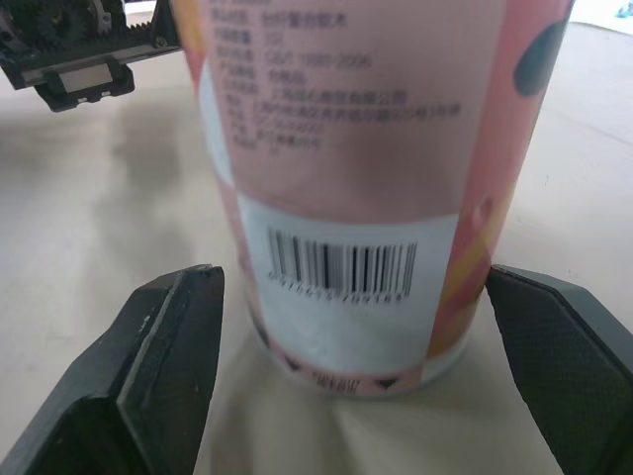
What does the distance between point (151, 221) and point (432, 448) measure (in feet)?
0.381

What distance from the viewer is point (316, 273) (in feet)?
0.219

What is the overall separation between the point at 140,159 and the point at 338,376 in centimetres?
14.5

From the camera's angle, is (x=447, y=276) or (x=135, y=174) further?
(x=135, y=174)

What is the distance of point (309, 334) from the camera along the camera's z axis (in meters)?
0.079

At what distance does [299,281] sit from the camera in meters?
0.070

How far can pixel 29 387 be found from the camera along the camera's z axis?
91mm

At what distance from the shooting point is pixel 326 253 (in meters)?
0.063

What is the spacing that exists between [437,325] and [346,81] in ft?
0.170

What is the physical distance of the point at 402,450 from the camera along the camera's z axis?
3.16 inches

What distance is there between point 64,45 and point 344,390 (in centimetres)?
15.6

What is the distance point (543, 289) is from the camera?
74 mm

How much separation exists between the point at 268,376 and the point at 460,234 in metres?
0.058

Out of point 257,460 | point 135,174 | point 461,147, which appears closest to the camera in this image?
point 461,147

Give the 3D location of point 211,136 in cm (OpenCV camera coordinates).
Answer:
(-1.7, -1.7, 6.4)

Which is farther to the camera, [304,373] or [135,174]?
[135,174]

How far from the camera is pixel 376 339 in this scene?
75mm

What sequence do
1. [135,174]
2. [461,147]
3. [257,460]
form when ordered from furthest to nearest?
[135,174]
[257,460]
[461,147]

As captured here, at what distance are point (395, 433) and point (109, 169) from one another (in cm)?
16.2

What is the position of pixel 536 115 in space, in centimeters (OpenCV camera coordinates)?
(3.5, -2.0, 6.1)

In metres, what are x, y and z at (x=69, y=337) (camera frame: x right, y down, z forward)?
(-0.066, 0.027, 0.102)

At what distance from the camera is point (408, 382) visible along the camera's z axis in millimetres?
87
